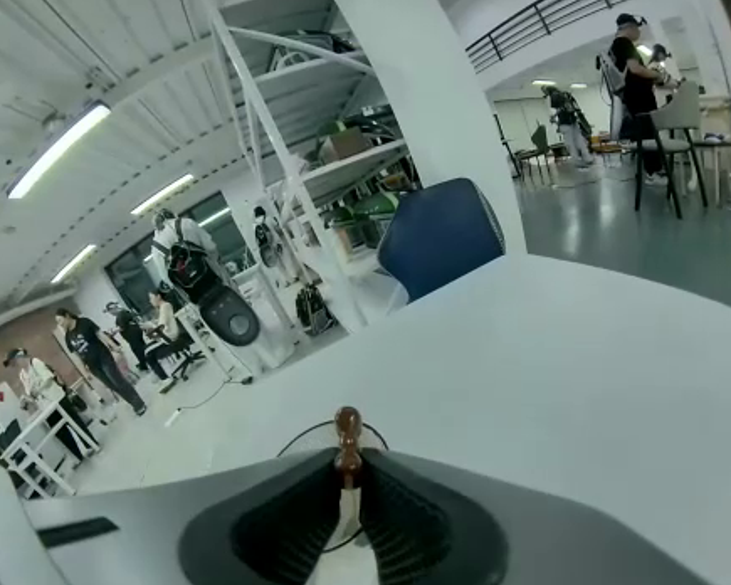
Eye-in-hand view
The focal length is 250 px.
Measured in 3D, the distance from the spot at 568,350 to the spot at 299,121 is 167 cm.
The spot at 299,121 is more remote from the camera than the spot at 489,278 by 92 cm.
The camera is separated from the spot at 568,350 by 23 cm.
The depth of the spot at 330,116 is 150 cm.
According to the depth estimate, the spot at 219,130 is 340 cm from the camera.
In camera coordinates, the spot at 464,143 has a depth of 82 cm.
